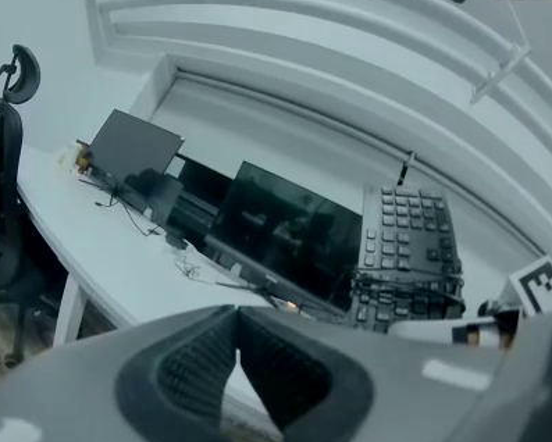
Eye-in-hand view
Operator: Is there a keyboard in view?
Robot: Yes, there is one.
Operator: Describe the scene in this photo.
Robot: A wide, distorted view shows a white desk by a pale wall, with dark screens, loose cables and a black keyboard on the right. Part of a dark office chair is at the left edge, and the gripper's dark jaws fill the bottom. The whole picture has a cool, bluish-grey tint.
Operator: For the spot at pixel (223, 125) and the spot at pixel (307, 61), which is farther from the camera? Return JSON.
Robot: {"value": "spot at pixel (223, 125)"}
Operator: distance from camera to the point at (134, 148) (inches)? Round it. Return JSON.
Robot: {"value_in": 35}
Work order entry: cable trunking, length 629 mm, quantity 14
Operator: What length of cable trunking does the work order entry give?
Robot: The work order gives a length of 629 mm.
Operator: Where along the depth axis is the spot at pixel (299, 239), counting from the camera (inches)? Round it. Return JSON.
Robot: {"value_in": 31}
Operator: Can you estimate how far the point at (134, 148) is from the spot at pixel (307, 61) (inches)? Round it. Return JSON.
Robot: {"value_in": 44}
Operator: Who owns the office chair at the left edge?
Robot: The photo can't show who owns the chair.
